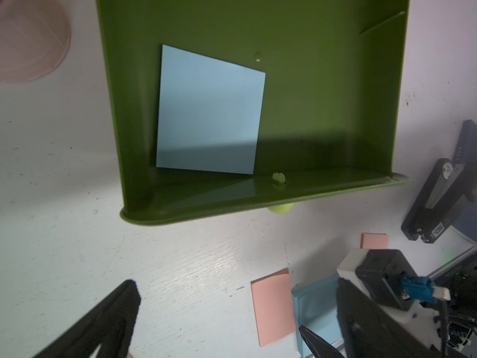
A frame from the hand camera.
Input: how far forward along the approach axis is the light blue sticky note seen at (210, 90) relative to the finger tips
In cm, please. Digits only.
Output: 9.4
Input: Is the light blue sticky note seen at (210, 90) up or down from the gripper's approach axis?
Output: up
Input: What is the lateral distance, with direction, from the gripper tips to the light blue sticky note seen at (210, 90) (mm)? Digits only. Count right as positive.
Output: -23
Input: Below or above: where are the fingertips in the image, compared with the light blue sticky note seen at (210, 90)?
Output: below
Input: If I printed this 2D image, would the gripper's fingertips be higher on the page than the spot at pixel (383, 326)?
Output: yes
